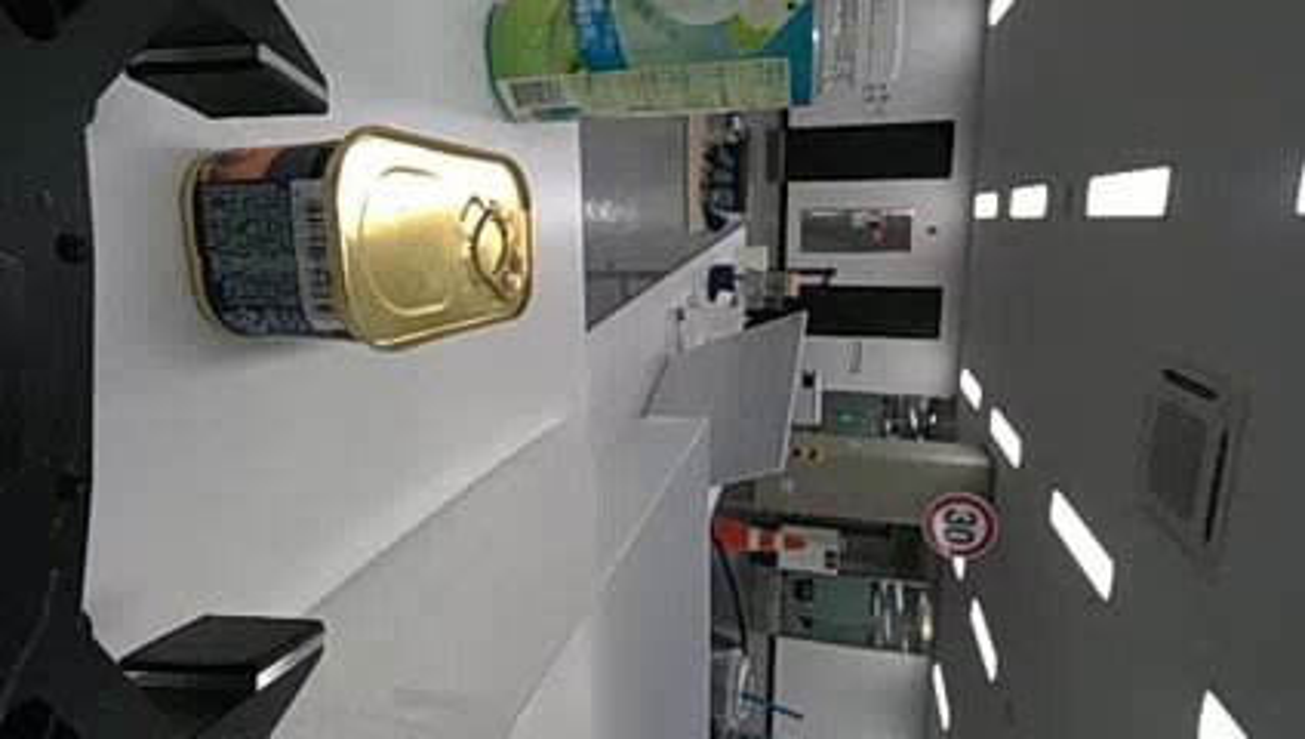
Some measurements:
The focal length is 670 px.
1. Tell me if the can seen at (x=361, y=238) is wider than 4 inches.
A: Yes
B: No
B
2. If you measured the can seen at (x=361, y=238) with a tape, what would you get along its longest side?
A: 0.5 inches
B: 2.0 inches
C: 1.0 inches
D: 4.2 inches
D
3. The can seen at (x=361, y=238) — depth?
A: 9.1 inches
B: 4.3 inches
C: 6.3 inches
C
